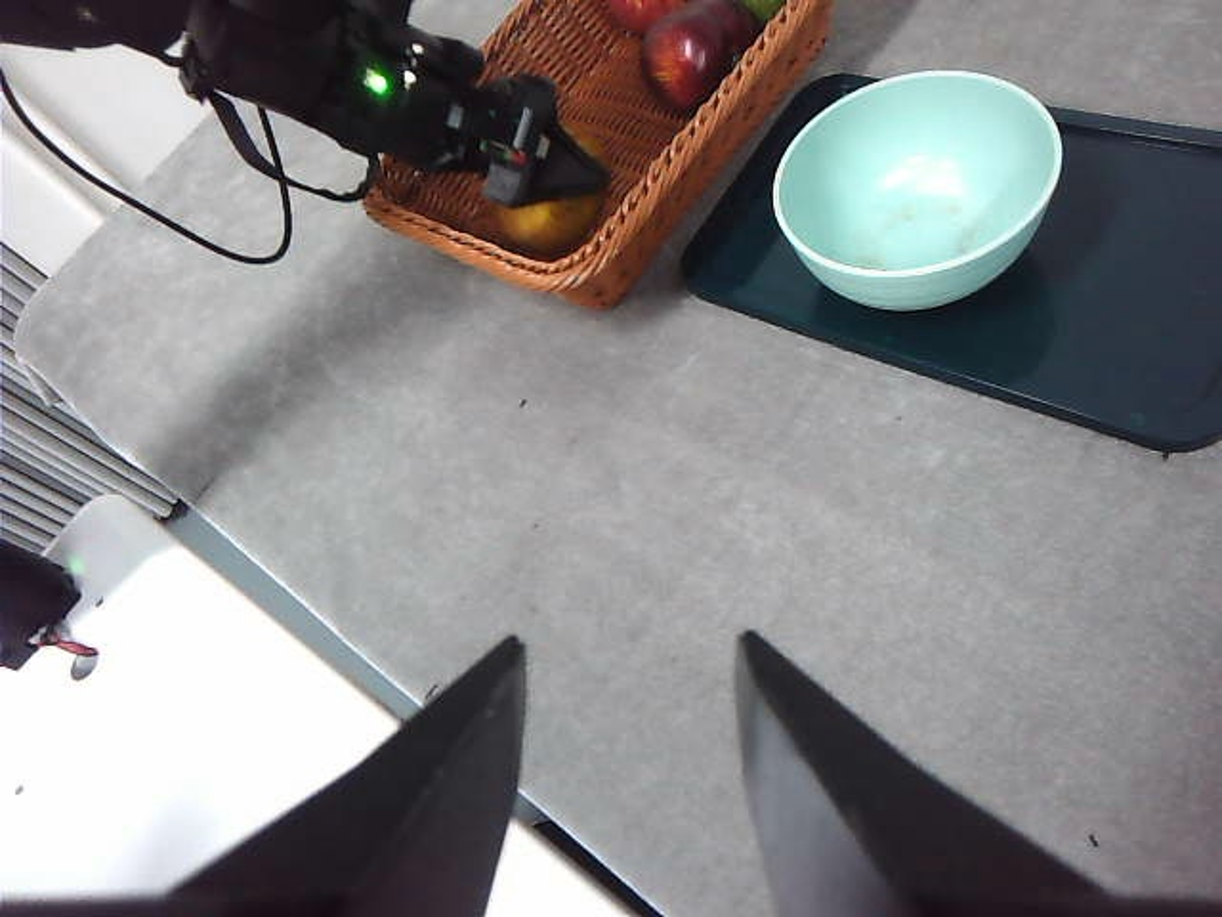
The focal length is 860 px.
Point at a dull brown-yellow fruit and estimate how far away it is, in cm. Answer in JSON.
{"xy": [548, 228], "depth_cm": 48.4}
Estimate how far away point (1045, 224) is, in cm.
41.1
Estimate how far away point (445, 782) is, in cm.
8.5
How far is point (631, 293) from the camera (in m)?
0.48
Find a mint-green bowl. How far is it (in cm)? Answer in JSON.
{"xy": [919, 182], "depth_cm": 42.9}
